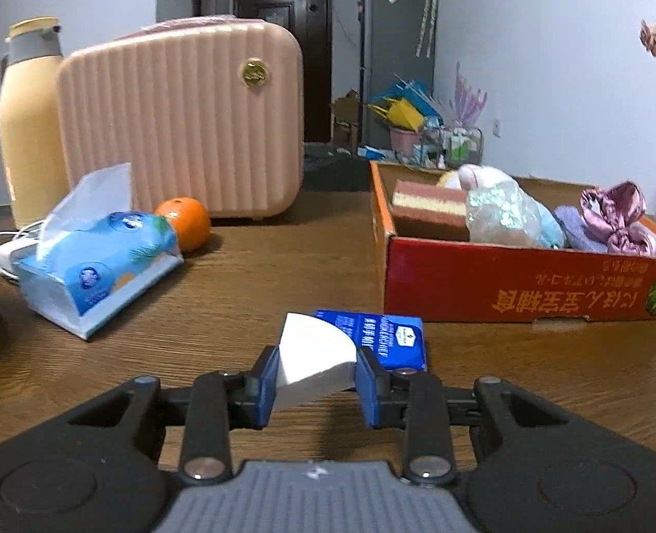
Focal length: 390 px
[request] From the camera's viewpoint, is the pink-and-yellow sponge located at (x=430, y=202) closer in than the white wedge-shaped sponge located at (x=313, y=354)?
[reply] No
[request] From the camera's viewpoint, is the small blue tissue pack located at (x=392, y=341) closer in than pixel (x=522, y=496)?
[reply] No
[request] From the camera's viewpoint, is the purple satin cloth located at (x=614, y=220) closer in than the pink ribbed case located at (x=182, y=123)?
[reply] Yes
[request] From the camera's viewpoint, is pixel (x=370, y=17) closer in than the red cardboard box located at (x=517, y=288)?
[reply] No
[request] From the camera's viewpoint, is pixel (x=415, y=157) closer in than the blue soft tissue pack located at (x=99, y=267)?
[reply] No
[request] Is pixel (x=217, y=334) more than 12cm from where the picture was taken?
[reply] Yes
